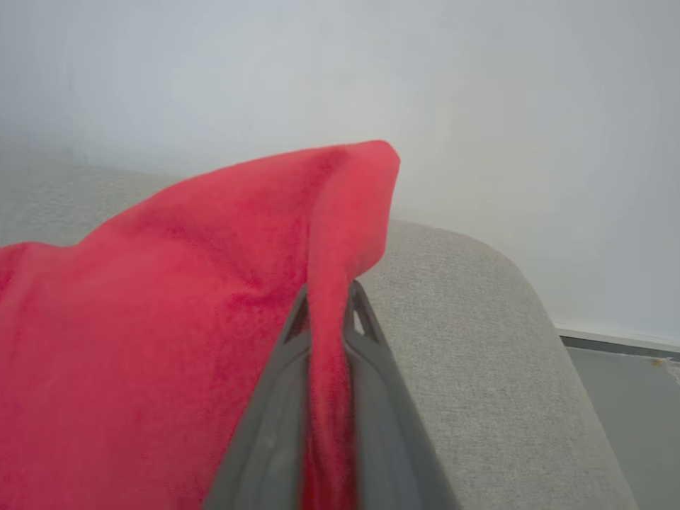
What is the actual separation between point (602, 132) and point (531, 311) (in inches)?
9.49

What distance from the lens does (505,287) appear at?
0.304m

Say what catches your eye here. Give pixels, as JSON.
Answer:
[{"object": "red cloth", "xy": [125, 332]}, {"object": "grey floor", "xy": [656, 425]}]

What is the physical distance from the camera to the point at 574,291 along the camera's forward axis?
54.4 cm

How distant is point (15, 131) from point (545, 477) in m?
0.601

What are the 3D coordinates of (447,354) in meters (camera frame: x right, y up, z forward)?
(0.072, -0.067, 0.227)

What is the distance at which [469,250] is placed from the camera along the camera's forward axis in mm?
341

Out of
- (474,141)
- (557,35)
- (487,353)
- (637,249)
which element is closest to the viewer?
(487,353)

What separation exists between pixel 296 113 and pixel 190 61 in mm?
112

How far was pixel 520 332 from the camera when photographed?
264mm

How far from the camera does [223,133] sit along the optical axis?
399mm

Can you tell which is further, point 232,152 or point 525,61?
point 232,152

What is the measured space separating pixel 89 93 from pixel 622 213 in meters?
0.650

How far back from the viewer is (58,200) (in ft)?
0.827

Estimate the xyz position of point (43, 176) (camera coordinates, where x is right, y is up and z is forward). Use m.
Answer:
(-0.230, 0.061, 0.271)

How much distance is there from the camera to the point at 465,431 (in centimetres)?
18.9

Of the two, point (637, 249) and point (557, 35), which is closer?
point (557, 35)

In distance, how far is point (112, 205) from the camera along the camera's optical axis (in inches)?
10.27
